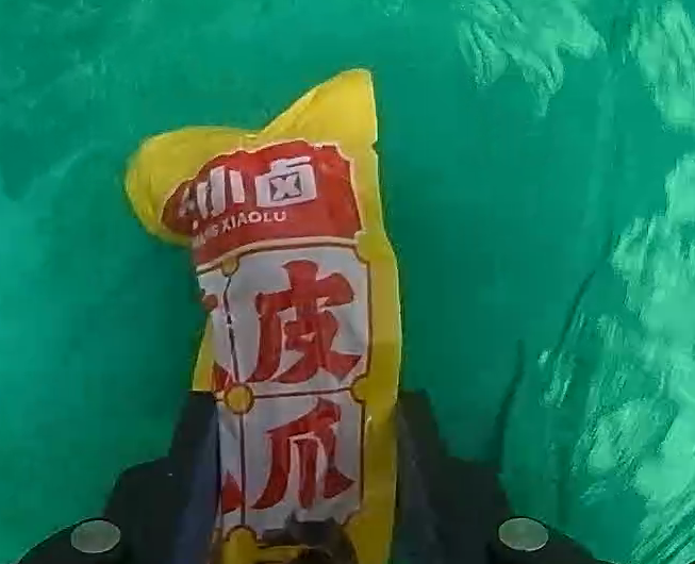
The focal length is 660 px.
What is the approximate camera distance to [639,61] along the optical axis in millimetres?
139

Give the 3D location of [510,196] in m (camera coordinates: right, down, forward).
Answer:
(0.035, -0.018, 0.136)

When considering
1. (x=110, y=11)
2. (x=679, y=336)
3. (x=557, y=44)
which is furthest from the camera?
(x=110, y=11)

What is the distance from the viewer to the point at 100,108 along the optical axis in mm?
157

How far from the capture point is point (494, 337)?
12.9cm

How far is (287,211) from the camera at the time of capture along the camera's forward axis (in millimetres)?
114

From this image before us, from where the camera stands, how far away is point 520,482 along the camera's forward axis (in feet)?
0.39

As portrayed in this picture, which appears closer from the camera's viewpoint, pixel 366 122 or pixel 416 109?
pixel 366 122

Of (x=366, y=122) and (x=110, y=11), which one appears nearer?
(x=366, y=122)

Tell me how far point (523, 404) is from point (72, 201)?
11.3 centimetres

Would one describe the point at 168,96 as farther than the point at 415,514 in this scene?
Yes

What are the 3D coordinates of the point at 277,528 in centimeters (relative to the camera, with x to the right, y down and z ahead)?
(-1.1, 4.1, 10.4)

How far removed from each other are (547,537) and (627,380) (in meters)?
0.05

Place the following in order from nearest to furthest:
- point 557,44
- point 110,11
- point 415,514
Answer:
point 415,514, point 557,44, point 110,11

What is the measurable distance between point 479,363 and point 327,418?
0.04 m

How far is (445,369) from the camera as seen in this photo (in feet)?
0.42

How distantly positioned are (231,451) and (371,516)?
1.02 inches

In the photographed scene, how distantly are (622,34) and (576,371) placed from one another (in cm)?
8.2

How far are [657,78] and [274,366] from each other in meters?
0.11

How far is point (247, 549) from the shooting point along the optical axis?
0.10 metres

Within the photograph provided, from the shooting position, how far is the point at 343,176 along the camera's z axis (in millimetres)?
117

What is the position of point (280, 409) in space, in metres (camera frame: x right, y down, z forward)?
(-0.011, 0.021, 0.108)

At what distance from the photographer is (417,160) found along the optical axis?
0.14 meters
